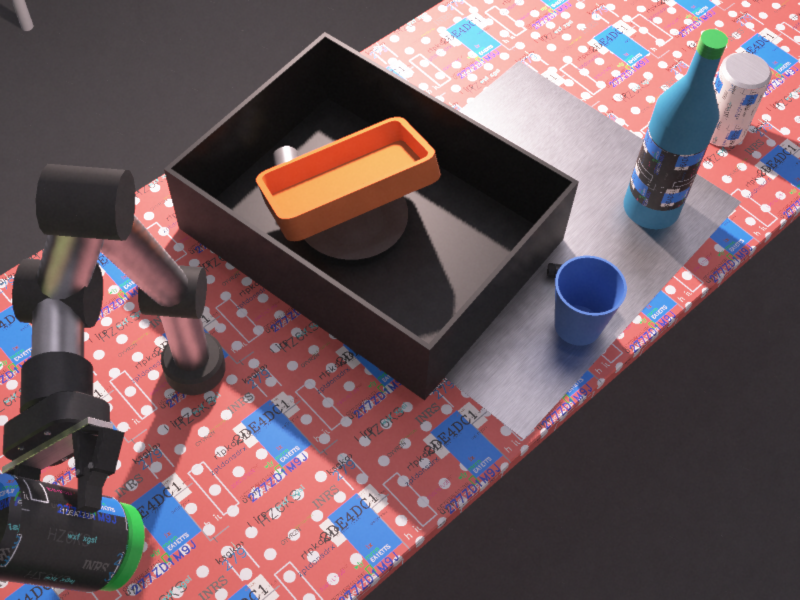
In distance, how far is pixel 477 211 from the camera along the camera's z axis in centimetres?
139.9

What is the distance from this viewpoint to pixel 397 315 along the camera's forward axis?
4.298 ft

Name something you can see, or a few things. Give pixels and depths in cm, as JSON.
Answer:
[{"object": "bottle", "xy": [676, 139], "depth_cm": 125.0}, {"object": "can", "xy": [739, 96], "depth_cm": 138.8}]

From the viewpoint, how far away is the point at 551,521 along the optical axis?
187.6 cm

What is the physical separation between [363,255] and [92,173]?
1.878ft

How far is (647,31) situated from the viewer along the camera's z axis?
1594 mm

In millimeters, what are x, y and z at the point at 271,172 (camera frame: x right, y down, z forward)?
(-161, -160, 1332)

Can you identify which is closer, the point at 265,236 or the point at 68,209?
the point at 68,209

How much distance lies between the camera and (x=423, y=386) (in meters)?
1.226

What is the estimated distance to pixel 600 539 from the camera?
1860 mm

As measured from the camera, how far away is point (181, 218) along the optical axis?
4.417ft

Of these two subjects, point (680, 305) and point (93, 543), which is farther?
point (680, 305)

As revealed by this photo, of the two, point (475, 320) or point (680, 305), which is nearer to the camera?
point (475, 320)

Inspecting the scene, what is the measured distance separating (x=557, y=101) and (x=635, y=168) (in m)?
0.211

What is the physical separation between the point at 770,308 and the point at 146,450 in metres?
1.391

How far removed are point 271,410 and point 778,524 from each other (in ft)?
3.539

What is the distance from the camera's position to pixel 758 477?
193.1 centimetres

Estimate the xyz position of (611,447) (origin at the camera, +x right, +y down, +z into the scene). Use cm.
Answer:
(39.0, 27.2, 195.6)
